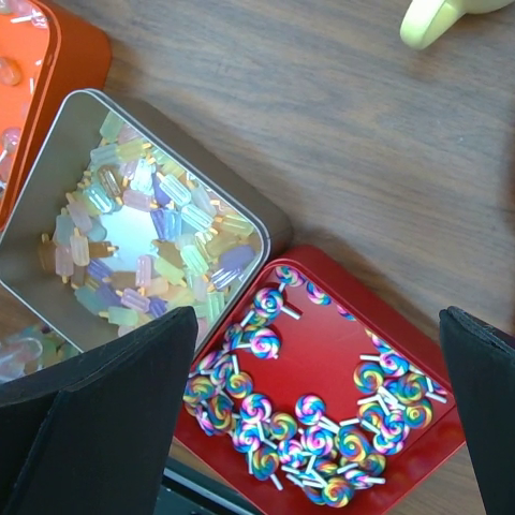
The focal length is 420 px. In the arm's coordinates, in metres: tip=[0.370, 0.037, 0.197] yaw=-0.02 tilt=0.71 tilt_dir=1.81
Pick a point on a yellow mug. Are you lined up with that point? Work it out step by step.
Yellow mug: pixel (429, 18)
Spot straight below the gripper: (370, 242)
Gap right in the image ≈ 0.036 m
Gap up in the image ≈ 0.125 m
Image right, in the arm's axes = (cos(yaw), sin(yaw)) = (cos(-0.02), sin(-0.02)) = (1.000, -0.020)
Image up, in the arm's axes = (-sin(yaw), cos(yaw)) = (0.020, 1.000)
Move = gap right · image right + gap up · image up = 0.036 · (1.000, -0.020) + 0.125 · (0.020, 1.000) = (0.038, 0.124) m
Target = tip + move = (0.370, 0.037) + (0.038, 0.124) = (0.408, 0.161) m
Length of the move = √(0.038² + 0.124²) = 0.130 m
Lined up (within 0.02 m)? 0.130 ≥ 0.02, so no
